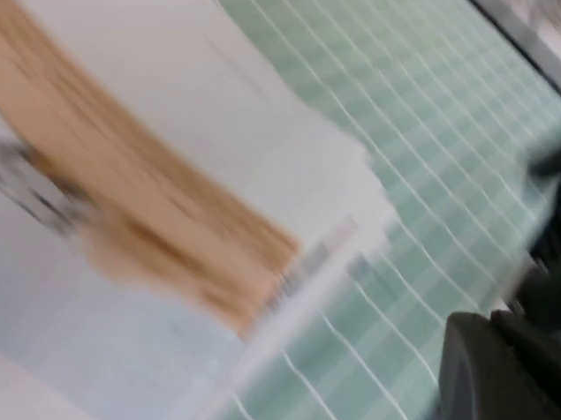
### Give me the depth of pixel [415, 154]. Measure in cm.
Approximately 56.2 cm.

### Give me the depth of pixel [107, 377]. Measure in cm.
Approximately 29.3 cm.

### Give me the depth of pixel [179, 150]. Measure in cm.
Approximately 33.3 cm.

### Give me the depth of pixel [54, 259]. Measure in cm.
Approximately 30.3 cm.

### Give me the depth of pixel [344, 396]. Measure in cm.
Approximately 37.5 cm.

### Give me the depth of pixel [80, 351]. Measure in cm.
Approximately 29.2 cm.

